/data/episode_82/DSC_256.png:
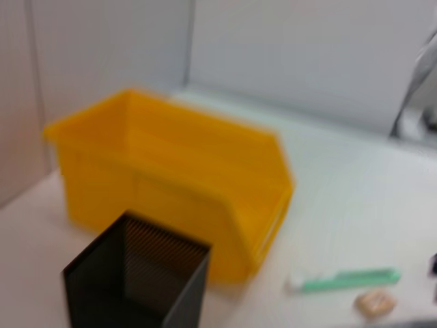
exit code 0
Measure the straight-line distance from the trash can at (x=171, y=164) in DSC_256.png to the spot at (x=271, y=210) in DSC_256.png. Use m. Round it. 0.13 m.
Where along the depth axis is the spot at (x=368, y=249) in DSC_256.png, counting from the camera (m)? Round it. 0.47 m.
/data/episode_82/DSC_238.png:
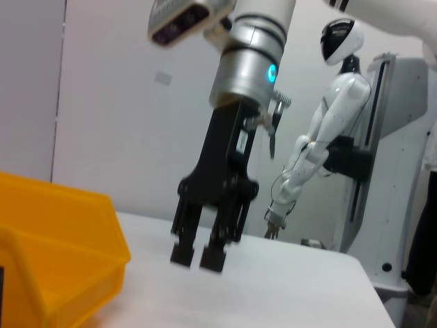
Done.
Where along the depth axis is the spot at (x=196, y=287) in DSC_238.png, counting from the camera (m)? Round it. 0.54 m.
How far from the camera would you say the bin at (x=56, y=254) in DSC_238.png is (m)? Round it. 0.46 m.
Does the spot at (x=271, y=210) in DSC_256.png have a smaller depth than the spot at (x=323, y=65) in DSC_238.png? Yes.
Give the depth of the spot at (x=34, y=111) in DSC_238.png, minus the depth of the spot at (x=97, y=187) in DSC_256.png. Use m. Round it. 0.38 m.
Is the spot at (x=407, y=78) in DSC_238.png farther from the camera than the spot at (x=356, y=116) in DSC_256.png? Yes.
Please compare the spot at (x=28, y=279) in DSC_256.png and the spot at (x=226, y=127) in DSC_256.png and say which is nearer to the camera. The spot at (x=28, y=279) in DSC_256.png.
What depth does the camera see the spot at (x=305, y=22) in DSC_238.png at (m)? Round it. 2.46 m.
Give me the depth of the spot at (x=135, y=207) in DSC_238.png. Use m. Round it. 0.85 m.
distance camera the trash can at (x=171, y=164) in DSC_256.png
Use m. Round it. 0.50 m.
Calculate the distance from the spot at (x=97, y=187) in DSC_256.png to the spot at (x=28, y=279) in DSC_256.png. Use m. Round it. 0.10 m.
